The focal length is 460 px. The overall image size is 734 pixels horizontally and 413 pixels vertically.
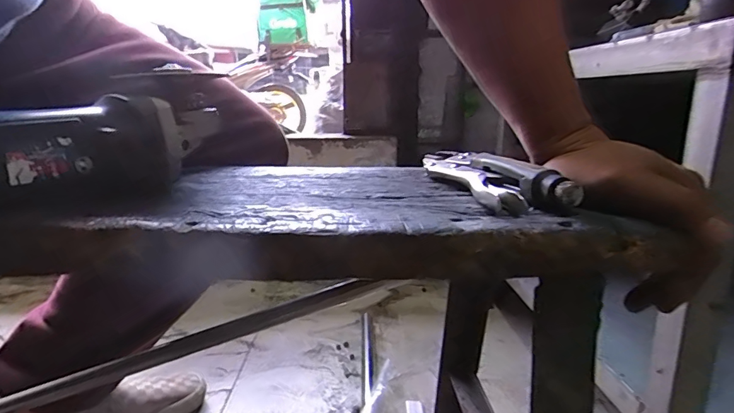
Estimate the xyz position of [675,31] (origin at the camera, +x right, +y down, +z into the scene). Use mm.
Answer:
(285, -161, 423)

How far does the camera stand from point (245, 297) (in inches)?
44.42

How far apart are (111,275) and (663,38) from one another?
663mm

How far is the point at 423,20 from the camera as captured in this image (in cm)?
113.9

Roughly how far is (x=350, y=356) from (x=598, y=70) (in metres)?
0.610

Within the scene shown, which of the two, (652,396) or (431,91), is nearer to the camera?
(652,396)

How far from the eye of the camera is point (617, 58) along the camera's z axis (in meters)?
0.535

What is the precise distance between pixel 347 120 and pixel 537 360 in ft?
3.137

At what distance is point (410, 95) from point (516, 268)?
39.10 inches

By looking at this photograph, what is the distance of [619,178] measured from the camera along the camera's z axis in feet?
0.945

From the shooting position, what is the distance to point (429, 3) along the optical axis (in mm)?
356

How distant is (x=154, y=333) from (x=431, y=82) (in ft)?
2.957

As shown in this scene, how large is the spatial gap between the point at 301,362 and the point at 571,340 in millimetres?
638

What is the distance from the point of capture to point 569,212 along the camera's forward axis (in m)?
0.288

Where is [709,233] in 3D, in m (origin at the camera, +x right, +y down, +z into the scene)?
(0.194, 0.015, 0.260)

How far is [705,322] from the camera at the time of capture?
42.6 cm

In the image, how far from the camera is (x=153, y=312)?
0.564 m

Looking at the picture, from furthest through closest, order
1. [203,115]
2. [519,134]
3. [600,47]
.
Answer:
[600,47] → [203,115] → [519,134]

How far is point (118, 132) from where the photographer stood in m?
0.327

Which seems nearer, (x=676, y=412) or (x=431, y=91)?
(x=676, y=412)

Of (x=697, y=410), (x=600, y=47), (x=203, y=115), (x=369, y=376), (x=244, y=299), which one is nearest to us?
(x=203, y=115)

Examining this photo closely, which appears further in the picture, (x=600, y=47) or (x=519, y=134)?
(x=600, y=47)

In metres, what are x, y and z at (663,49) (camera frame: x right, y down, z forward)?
(0.283, -0.150, 0.439)
